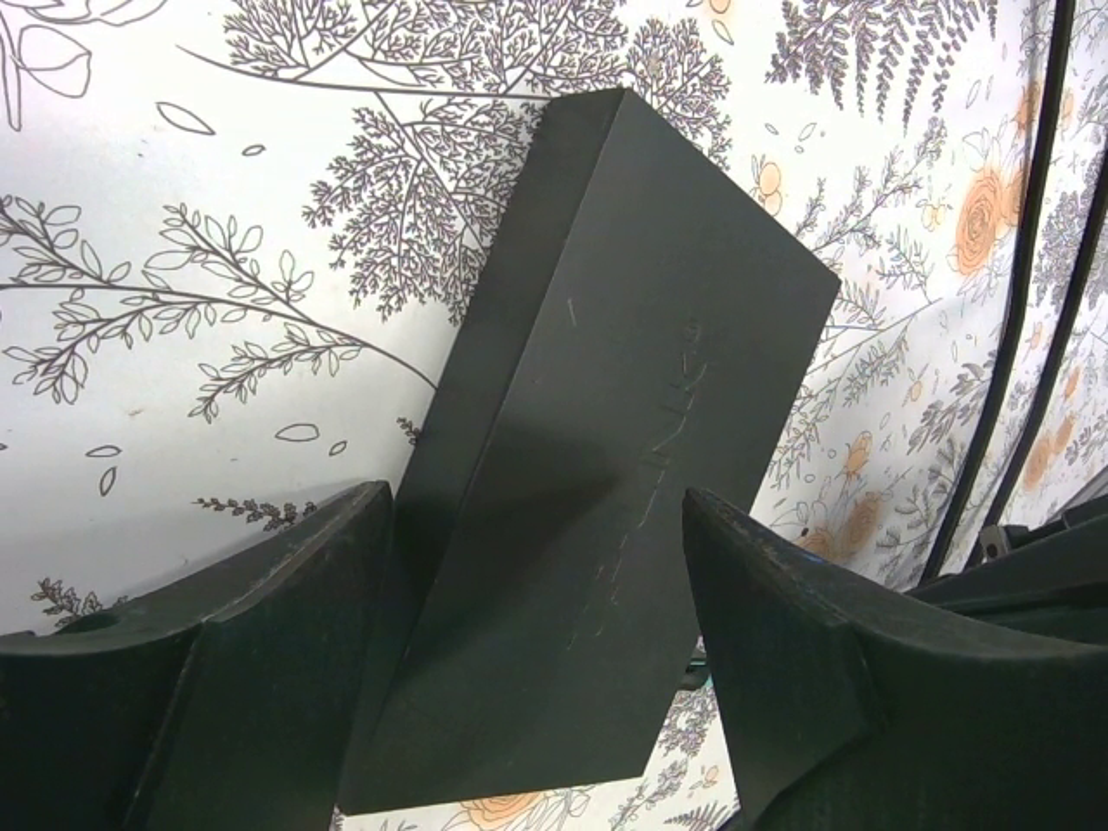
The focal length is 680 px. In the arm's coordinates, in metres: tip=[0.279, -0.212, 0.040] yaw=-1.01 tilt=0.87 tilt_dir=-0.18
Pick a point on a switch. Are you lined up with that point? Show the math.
Switch: at (606, 435)
Going straight down, the gripper lands at: (534, 503)
Gap right in the image ~ 0.018 m
Gap up in the image ~ 0.014 m
Image right, in the arm's axes = (cos(yaw), sin(yaw)) = (cos(-1.01), sin(-1.01)) = (0.532, -0.847)
Image up, in the arm's axes = (-sin(yaw), cos(yaw)) = (0.847, 0.532)
Move = gap right * image right + gap up * image up = 0.018 * (0.532, -0.847) + 0.014 * (0.847, 0.532) = (0.021, -0.008) m
New position = tip + move = (0.279, -0.212) + (0.021, -0.008) = (0.300, -0.220) m
Distance to move = sqrt(0.021**2 + (-0.008)**2) = 0.022 m
Lined up (within 0.02 m)? 0.022 >= 0.02, so no
